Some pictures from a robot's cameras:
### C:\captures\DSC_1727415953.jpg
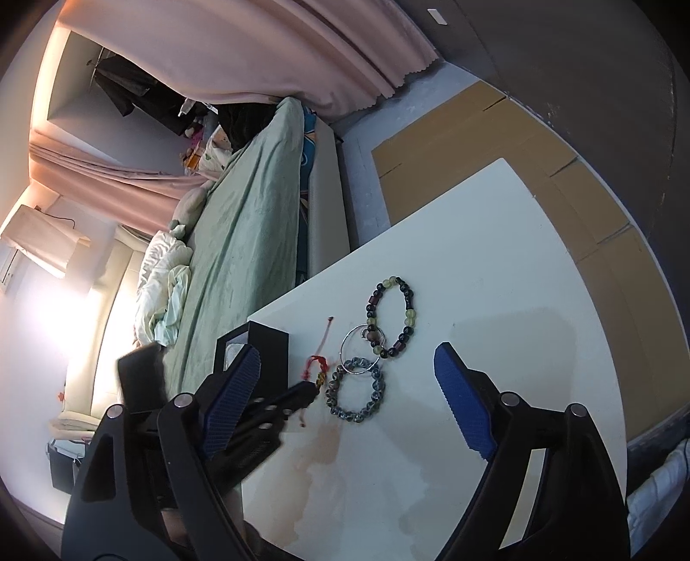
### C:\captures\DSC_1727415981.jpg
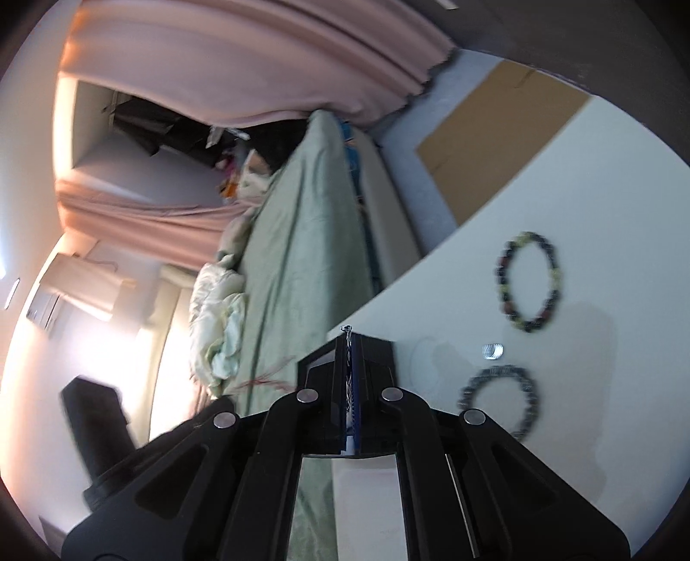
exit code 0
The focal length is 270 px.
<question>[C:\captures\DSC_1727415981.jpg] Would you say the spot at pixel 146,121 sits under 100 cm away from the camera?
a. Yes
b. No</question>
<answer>b.</answer>
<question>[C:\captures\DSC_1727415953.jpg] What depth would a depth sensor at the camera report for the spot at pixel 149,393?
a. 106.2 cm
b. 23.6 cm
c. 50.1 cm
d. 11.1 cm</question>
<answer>d.</answer>
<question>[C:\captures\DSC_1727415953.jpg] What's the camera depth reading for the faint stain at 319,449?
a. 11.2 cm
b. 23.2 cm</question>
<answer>b.</answer>
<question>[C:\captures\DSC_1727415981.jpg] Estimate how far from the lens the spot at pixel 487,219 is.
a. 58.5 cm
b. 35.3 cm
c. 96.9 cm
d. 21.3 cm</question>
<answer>d.</answer>
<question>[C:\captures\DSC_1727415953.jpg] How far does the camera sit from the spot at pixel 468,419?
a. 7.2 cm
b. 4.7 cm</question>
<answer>a.</answer>
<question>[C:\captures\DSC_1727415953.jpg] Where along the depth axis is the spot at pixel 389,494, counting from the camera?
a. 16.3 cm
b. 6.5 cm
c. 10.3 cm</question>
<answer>a.</answer>
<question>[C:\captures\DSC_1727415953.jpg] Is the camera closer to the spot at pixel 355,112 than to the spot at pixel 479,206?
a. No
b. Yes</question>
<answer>a.</answer>
